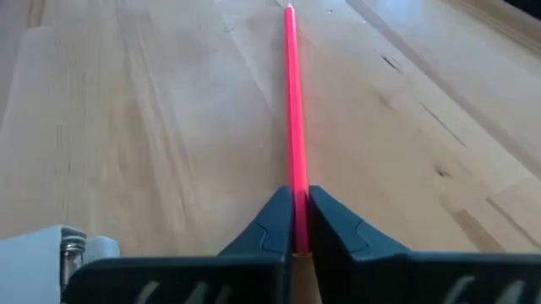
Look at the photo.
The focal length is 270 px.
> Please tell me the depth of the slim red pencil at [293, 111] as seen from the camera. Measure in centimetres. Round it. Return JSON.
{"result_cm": 10}
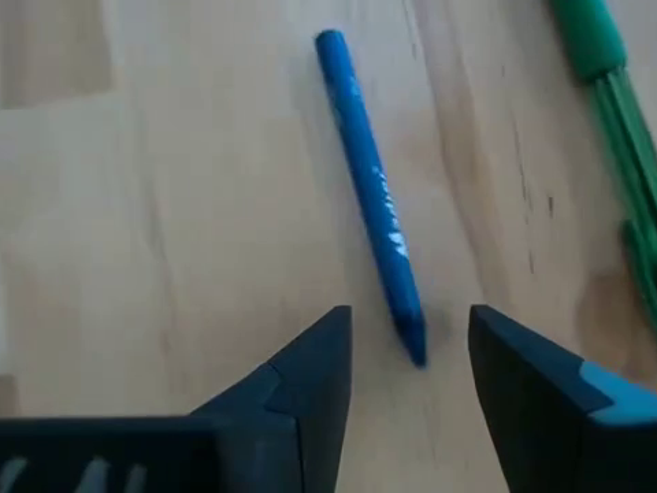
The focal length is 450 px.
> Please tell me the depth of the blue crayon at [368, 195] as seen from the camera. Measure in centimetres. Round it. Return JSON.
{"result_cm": 11}
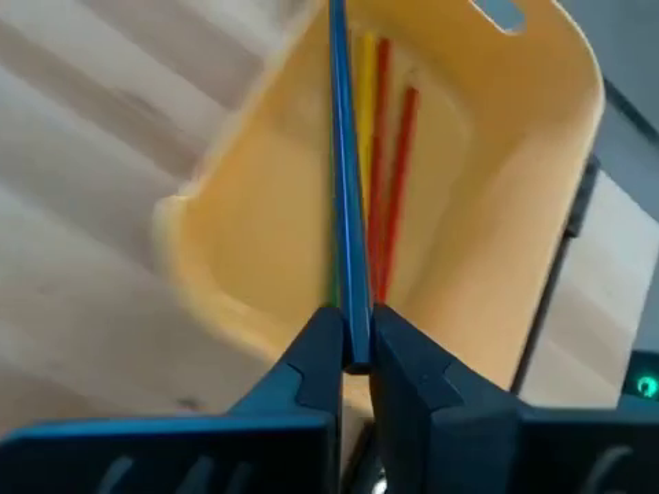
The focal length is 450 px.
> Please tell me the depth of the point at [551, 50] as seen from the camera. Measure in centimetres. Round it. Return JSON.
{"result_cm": 23}
